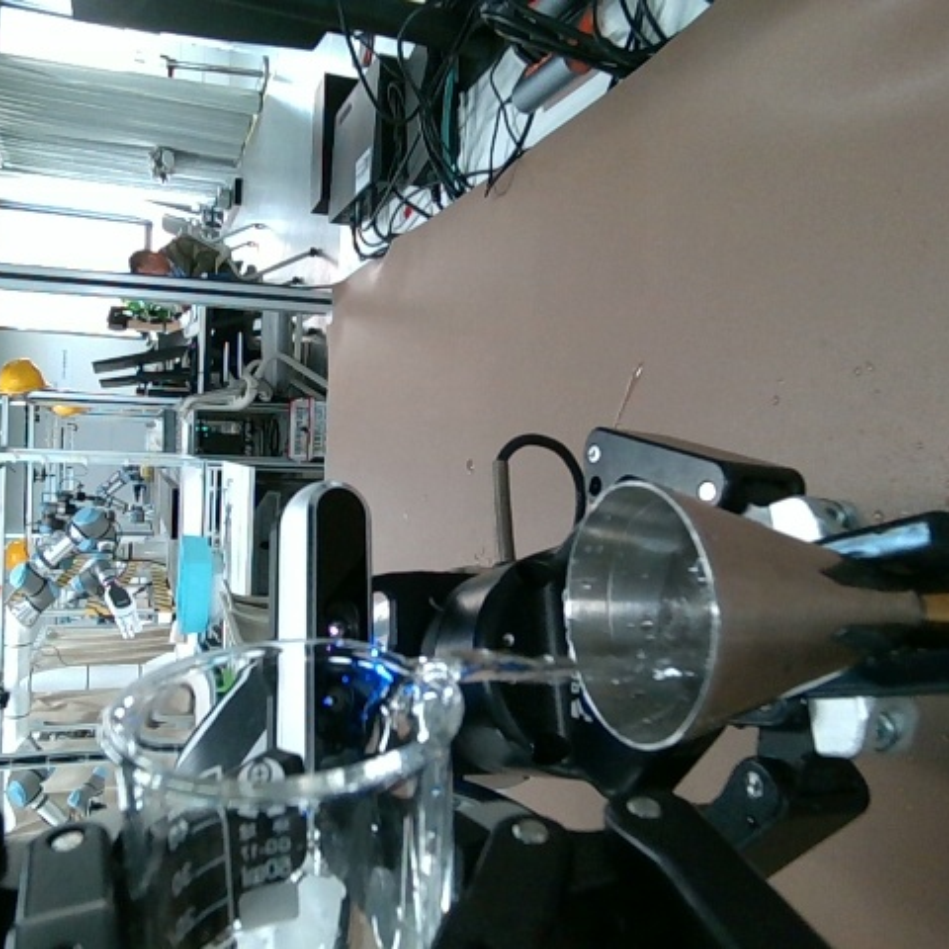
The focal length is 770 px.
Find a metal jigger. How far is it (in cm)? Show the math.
Location: (657, 623)
Endpoints: (689, 736), (768, 529)
Span in pixels = sqrt((768 - 689)^2 + (736 - 529)^2) = 222 px
Physical span: about 4.3 cm
Depth = focal length * physical span / span in pixels = 770 * 4.3 / 222 = 14.9 cm
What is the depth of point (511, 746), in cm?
22.6
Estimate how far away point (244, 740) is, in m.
0.145
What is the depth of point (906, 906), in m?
0.378
